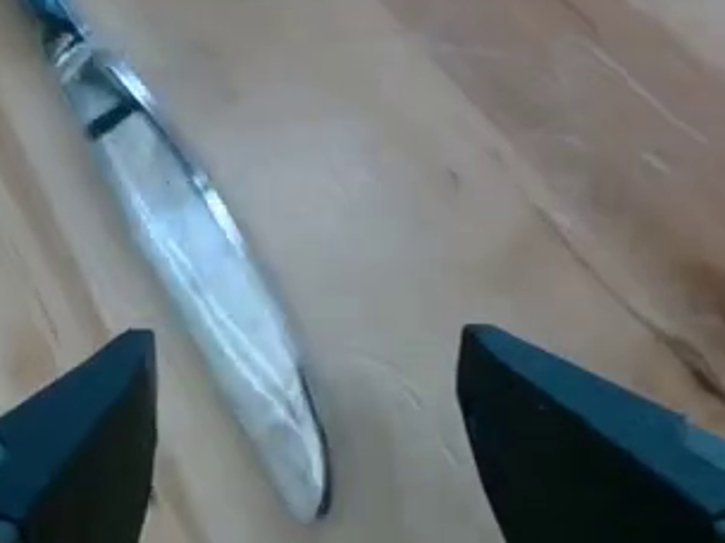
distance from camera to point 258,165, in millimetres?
About 147 mm

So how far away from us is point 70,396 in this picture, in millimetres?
About 77 mm

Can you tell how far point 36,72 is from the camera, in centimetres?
About 16.8 cm

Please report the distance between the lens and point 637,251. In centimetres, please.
About 12.5 cm

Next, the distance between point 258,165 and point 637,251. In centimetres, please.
About 6.7 cm

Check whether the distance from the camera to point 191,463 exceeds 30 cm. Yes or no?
No

